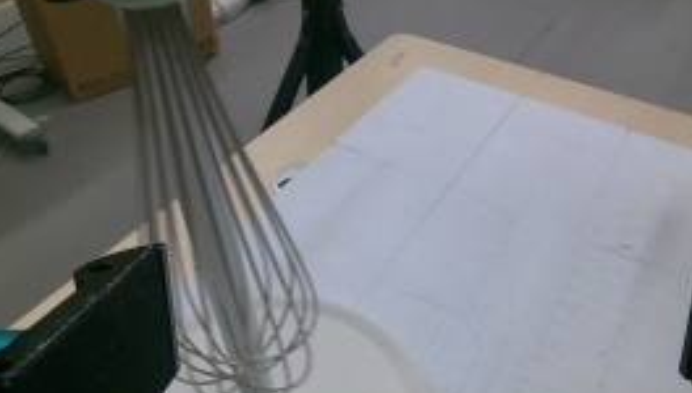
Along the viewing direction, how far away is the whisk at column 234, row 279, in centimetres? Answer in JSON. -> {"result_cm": 26}
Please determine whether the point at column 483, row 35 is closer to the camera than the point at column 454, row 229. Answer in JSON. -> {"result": false}
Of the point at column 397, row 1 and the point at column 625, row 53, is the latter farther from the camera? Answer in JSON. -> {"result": false}
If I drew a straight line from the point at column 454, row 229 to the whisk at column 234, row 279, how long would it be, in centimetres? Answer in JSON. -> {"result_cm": 28}
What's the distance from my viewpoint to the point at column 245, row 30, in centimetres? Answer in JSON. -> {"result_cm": 229}
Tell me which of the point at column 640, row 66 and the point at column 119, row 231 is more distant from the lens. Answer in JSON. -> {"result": "point at column 640, row 66"}
